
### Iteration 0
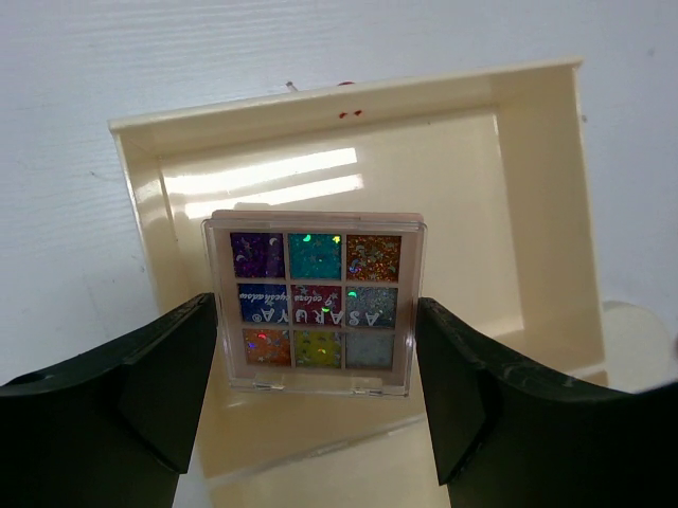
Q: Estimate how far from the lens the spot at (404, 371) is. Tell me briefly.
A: 15.7 centimetres, roughly.

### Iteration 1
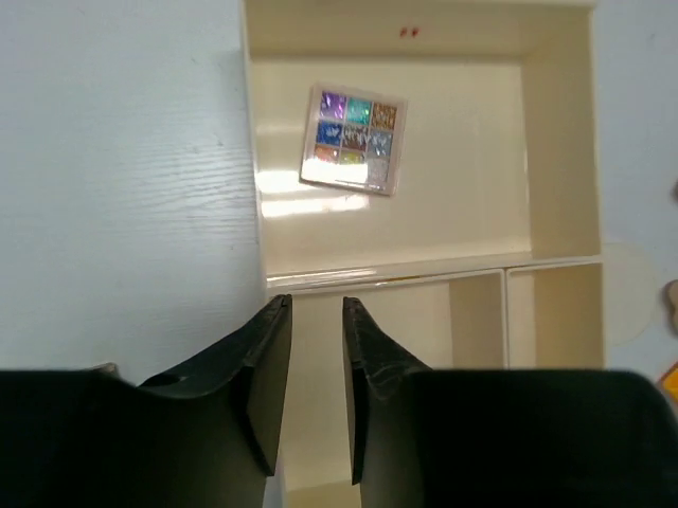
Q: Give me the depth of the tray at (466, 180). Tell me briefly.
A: About 32.7 centimetres from the camera.
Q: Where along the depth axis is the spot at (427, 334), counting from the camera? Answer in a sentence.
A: Its depth is about 32.5 centimetres.
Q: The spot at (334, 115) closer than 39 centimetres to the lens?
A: yes
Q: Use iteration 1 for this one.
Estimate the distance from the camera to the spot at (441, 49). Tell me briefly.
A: 30.6 centimetres.
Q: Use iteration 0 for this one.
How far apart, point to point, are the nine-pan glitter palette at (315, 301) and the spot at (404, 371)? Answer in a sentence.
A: I'd say 4.4 centimetres.

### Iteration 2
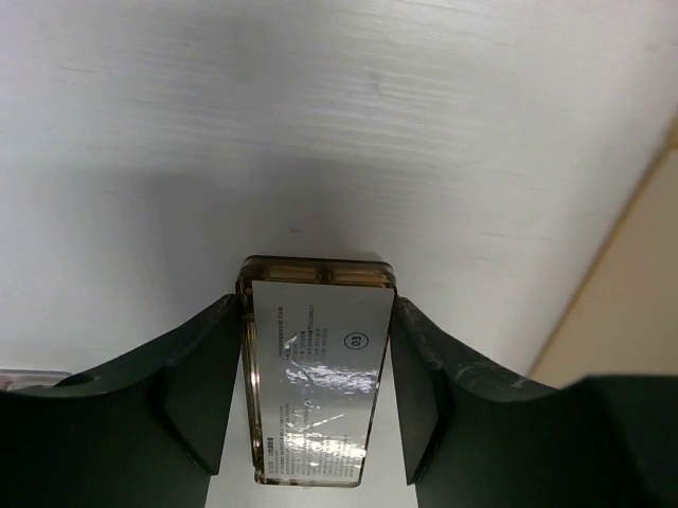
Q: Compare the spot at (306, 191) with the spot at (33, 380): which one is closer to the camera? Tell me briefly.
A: The spot at (306, 191), it seems.

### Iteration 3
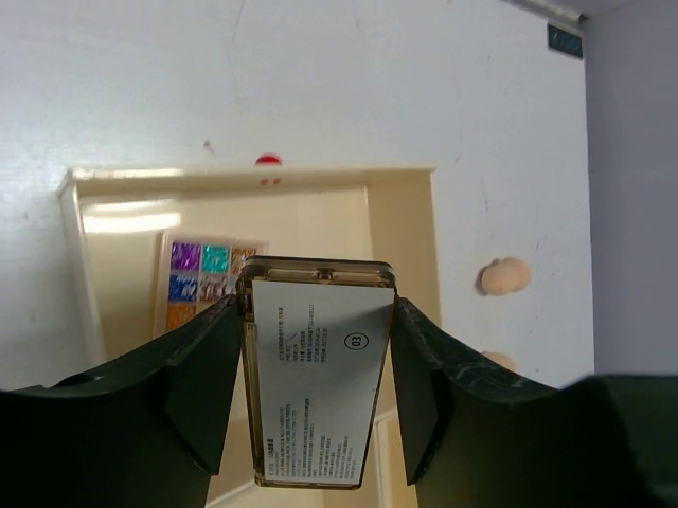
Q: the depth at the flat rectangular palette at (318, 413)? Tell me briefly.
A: Roughly 16.5 centimetres.
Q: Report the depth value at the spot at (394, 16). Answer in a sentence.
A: It's about 36.8 centimetres away.
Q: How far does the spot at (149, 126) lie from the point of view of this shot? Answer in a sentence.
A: It's 24.8 centimetres away.
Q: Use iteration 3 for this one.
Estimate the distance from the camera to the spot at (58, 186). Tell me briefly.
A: Estimated at 22.2 centimetres.
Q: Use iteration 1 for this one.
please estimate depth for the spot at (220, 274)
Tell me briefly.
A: 29.6 centimetres.

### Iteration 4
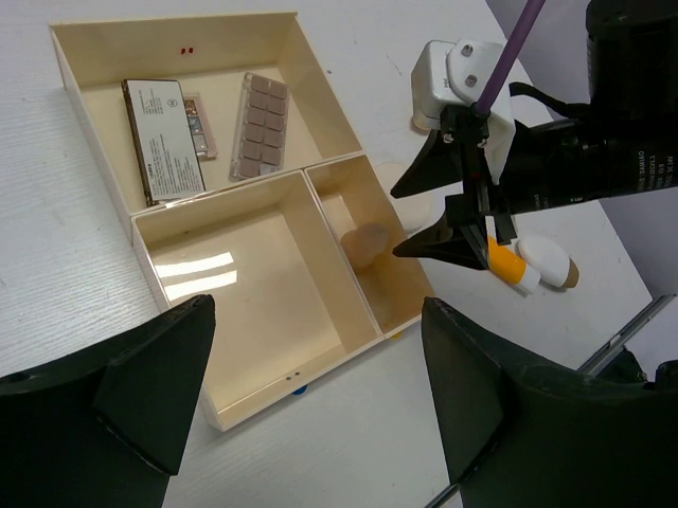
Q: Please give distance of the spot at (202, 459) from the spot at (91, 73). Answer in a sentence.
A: They're about 35.1 centimetres apart.
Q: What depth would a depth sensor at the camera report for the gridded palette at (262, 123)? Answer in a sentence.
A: It's roughly 43.7 centimetres from the lens.

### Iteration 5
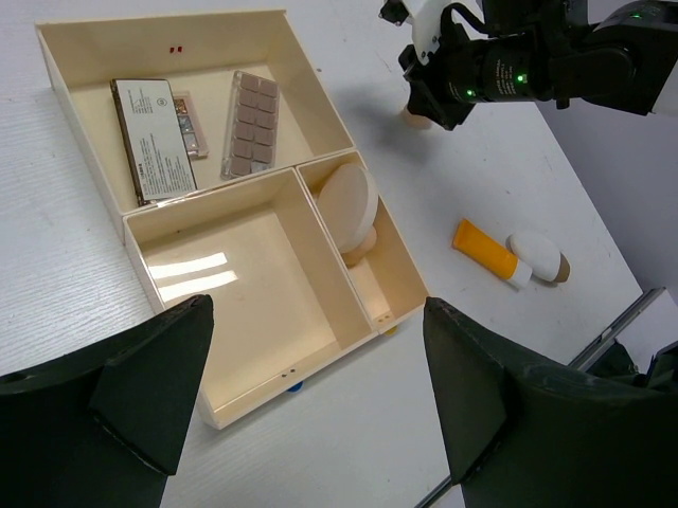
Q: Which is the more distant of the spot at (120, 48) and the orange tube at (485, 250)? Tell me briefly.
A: Probably the orange tube at (485, 250).
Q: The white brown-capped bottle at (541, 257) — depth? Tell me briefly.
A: Somewhere near 55.4 centimetres.
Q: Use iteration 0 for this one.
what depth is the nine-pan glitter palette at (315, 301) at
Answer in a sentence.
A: That's 14.6 centimetres.
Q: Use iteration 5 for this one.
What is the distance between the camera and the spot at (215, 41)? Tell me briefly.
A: About 41.5 centimetres from the camera.
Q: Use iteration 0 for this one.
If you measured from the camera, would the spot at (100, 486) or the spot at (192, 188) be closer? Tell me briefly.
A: Closer: the spot at (100, 486)
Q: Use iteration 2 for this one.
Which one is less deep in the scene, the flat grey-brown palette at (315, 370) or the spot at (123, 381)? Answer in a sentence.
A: The nearer one is the spot at (123, 381).
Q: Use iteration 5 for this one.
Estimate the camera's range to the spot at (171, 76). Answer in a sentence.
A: Its depth is about 42.3 centimetres.
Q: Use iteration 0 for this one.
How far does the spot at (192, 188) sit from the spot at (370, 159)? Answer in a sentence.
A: The distance is about 11.0 centimetres.
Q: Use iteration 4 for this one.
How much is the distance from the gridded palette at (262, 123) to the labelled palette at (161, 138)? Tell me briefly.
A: Straight line: 10.8 centimetres.
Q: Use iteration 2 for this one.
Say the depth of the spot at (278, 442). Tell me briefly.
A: Close to 17.1 centimetres.
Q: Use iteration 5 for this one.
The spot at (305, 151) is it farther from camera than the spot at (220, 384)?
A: yes
